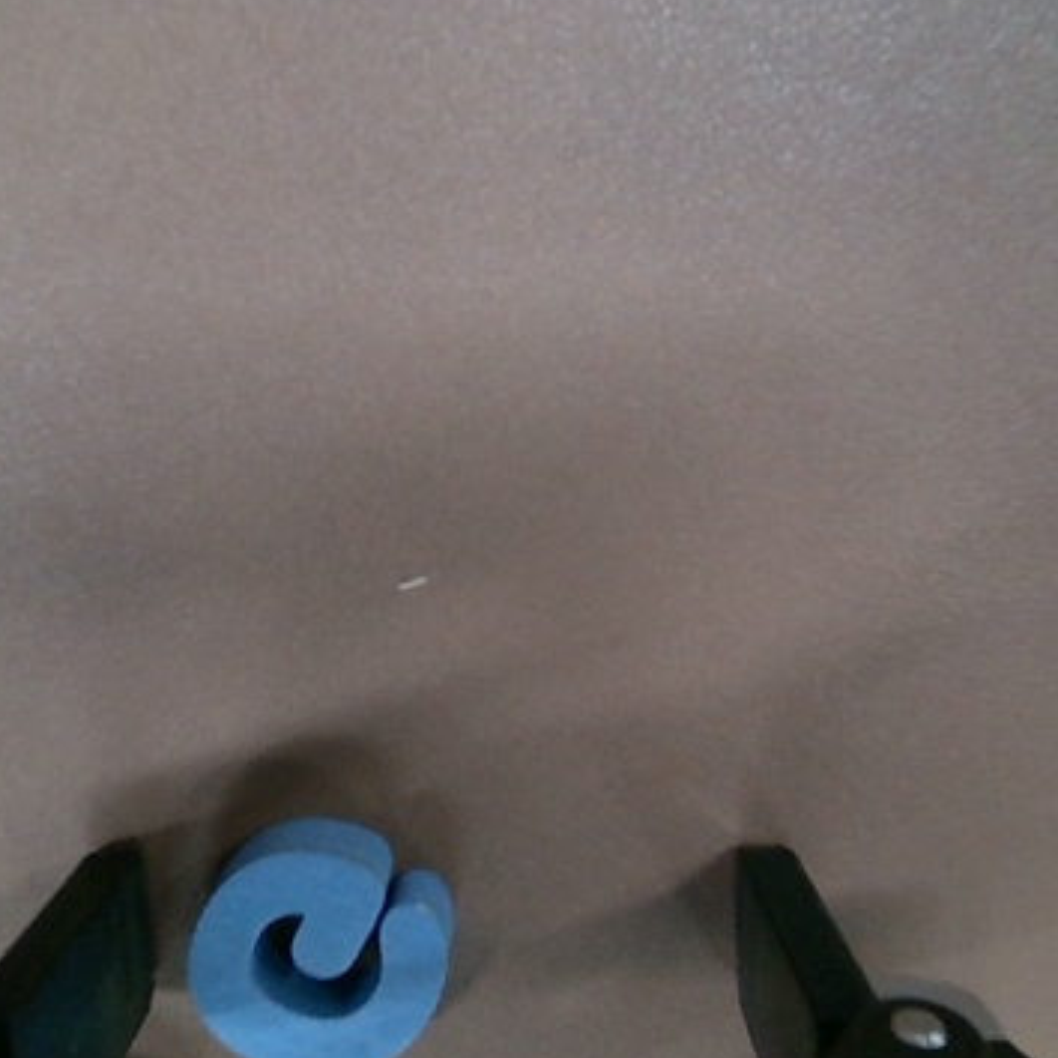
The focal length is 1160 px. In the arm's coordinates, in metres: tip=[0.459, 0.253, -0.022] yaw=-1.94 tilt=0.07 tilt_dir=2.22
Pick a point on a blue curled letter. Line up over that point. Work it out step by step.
Blue curled letter: pixel (318, 960)
Where the gripper would land: (438, 880)
Gap right in the picture ≈ -0.012 m
Gap up in the picture ≈ 0.003 m
Picture right, in the arm's axes = (cos(yaw), sin(yaw)) = (cos(-1.94), sin(-1.94)) = (-0.361, -0.933)
Picture up, in the arm's axes = (-sin(yaw), cos(yaw)) = (0.933, -0.361)
Move = gap right × picture right + gap up × picture up = -0.012 × (-0.361, -0.933) + 0.003 × (0.933, -0.361) = (0.007, 0.010) m
Goal = tip + move = (0.459, 0.253) + (0.007, 0.010) = (0.466, 0.263) m
Length of the move = √(0.007² + 0.010²) = 0.012 m
Lined up already (within 0.02 m)? 0.012 < 0.02, so yes
